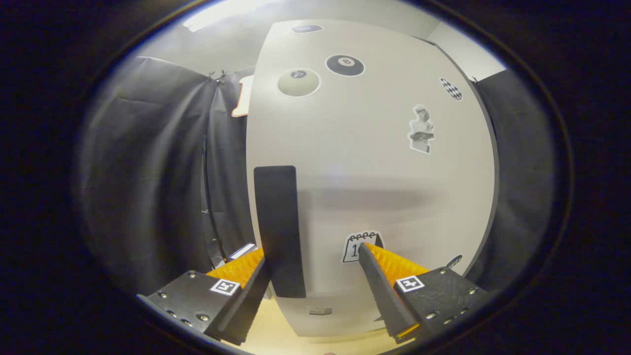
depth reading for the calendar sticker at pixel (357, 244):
15.2 centimeters
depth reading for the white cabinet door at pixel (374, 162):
14.9 centimeters
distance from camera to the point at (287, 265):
12.4 centimeters
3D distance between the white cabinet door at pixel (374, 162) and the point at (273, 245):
12.6 centimeters
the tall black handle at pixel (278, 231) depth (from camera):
12.2 centimeters
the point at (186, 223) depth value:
61.2 centimeters
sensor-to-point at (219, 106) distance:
70.3 centimeters
